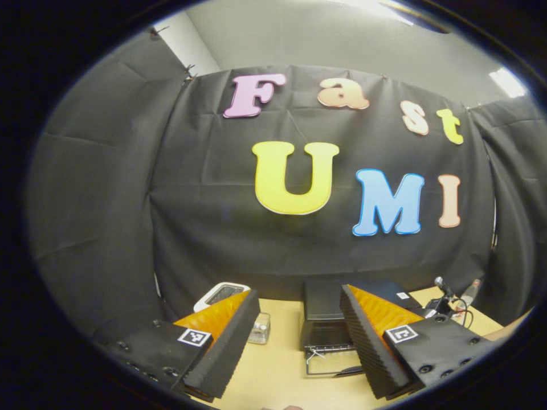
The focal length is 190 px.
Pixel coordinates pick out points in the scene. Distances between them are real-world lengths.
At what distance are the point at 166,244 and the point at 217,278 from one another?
31.3 cm

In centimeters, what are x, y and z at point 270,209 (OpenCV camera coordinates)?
(-1.3, 2.2, 71.7)

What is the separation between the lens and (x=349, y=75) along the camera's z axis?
655 millimetres

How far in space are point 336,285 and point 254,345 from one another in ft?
1.19

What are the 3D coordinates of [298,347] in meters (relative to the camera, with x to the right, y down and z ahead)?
(0.060, 0.504, 0.398)

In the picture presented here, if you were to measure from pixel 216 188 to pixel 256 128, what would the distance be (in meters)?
0.34

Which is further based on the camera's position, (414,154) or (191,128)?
(191,128)

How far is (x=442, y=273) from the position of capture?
1.931 ft

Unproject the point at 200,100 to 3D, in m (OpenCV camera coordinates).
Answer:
(-0.409, -0.627, 0.764)

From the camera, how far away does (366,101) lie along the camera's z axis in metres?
0.65

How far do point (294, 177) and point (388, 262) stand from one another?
0.59 m

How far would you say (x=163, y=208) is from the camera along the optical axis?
2.525 feet

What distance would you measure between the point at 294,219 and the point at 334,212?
0.16m

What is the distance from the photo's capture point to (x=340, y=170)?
679mm

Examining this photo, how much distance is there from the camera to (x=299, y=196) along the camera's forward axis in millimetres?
696

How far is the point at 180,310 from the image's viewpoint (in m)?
0.80

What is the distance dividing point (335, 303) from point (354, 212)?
0.41 metres

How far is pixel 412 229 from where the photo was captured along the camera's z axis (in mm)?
630

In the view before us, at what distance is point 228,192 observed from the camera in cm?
73.8

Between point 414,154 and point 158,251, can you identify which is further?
point 158,251
